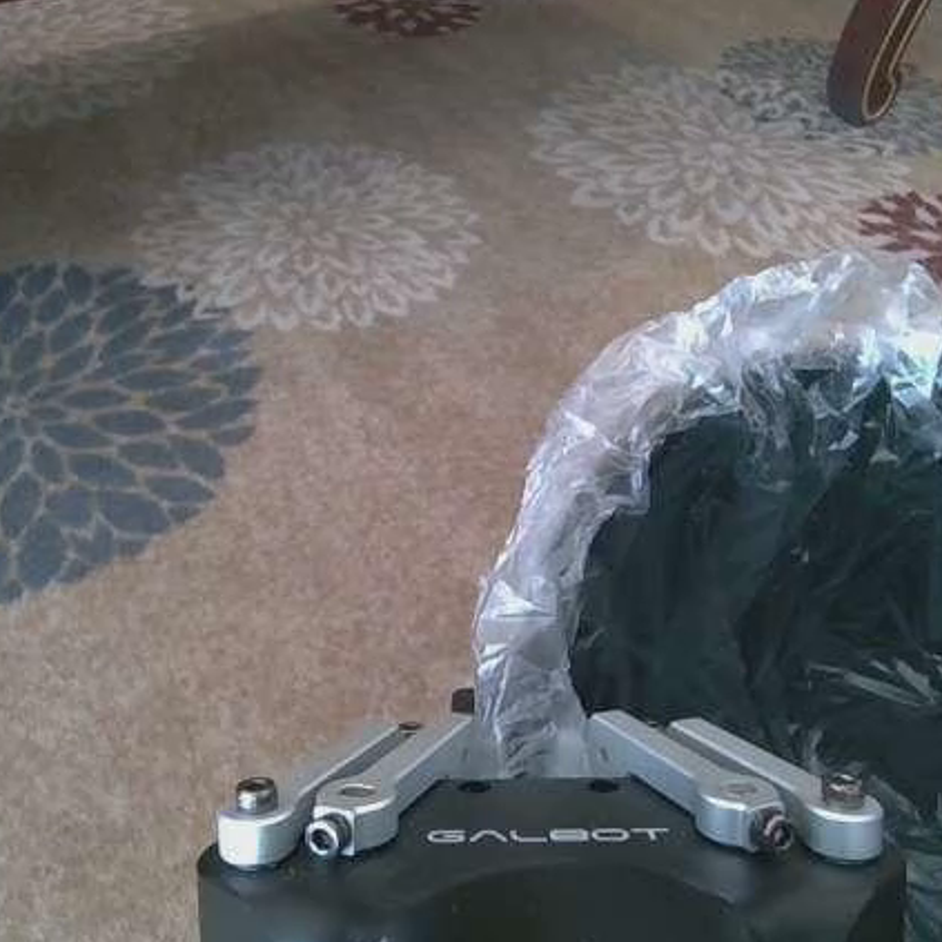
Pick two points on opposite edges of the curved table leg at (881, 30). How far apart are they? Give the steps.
Real span: about 7.9 cm
Edges: (849, 16), (908, 42)
Apparent span = sqrt((908 - 849)^2 + (42 - 16)^2) = 64 px
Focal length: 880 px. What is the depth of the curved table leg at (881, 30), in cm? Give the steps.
Distance from the camera = focal length * real span / apparent span = 880 * 7.9 / 64 = 108.6 cm
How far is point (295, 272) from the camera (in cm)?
82.6
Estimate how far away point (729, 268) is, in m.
0.874
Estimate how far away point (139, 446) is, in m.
0.671
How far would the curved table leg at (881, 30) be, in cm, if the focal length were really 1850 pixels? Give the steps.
Distance from the camera = focal length * real span / apparent span = 1850 * 7.9 / 64 = 228.4 cm
